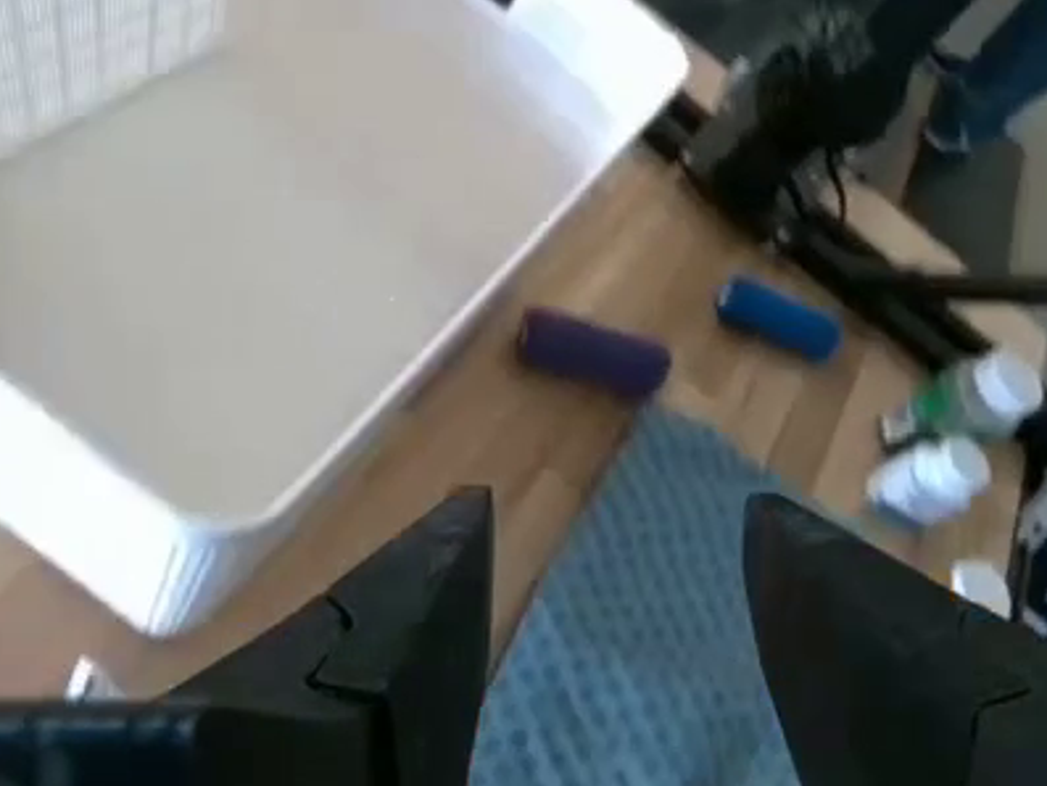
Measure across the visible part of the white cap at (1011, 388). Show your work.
Real size ≈ 5.3 cm
Opposite edges: (981, 358), (1033, 410)
Size in pixels = √((1033 − 981)² + (410 − 358)²) = 74 px
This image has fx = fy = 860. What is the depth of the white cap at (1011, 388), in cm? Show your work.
Distance = focal length × real size ÷ size in pixels = 860 × 5.3 ÷ 74 = 61.6 cm
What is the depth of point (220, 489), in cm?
45.2
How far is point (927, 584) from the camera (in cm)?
8.0
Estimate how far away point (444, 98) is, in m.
0.549
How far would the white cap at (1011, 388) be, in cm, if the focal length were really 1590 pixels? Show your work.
Distance = focal length × real size ÷ size in pixels = 1590 × 5.3 ÷ 74 = 113.9 cm
